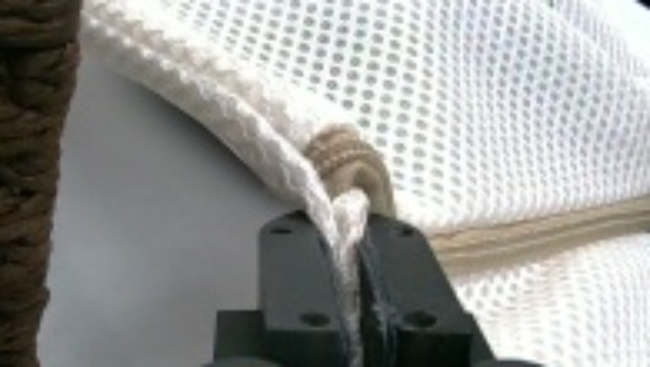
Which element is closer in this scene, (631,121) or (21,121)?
(21,121)

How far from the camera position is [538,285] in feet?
0.620

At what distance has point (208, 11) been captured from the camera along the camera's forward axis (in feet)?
0.581

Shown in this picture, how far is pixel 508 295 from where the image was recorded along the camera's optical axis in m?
0.183

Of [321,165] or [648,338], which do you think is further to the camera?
[648,338]

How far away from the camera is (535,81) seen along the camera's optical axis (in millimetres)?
200

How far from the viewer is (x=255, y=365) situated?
75mm

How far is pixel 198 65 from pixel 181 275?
56mm

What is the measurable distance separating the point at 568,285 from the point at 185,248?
99 millimetres

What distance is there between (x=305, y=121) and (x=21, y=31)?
0.190 feet

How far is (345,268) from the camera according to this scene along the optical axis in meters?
0.102

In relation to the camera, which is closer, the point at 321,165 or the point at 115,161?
the point at 321,165

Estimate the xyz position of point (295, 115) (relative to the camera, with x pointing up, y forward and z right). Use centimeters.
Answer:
(1.1, 12.4, -0.5)

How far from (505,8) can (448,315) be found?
0.450ft

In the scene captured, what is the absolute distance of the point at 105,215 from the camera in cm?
17.2

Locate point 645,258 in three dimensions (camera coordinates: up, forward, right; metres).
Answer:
(-0.022, 0.214, 0.091)

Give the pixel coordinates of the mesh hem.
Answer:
[351, 218]

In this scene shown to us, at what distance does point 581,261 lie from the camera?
20.0 cm
